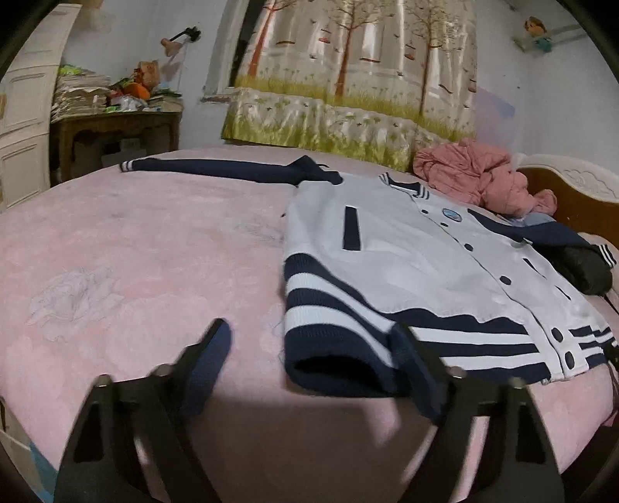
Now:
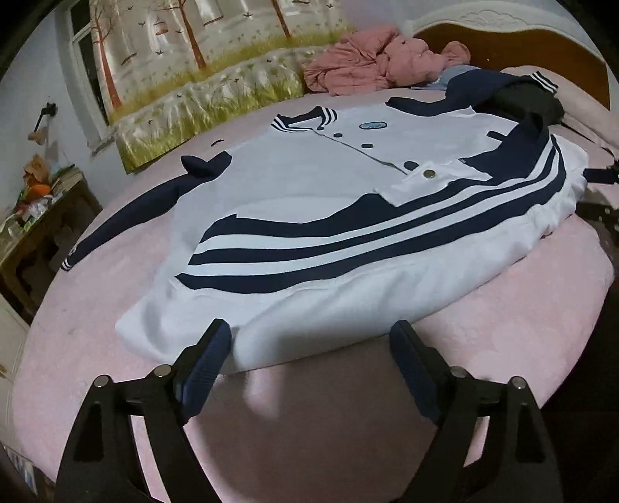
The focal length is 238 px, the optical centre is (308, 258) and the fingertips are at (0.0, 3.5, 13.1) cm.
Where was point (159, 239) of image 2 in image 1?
[267, 206]
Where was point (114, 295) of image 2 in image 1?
[193, 219]
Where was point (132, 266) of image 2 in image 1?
[226, 209]
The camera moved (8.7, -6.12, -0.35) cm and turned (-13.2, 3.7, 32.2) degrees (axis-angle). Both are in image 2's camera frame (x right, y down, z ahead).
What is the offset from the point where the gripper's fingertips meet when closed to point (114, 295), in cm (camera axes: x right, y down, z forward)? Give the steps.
In image 1: (193, 219)
Lens distortion: too large to triangulate
Depth: about 21.7 cm
Right of the camera: about -23.7 cm
Down from the camera: about 4.6 cm
Offset = (right, down, depth) - fingertips = (-23.7, 4.6, 21.7) - (0.0, 3.5, 13.1) = (-23.7, 1.1, 8.6) cm
Between the fingers? no
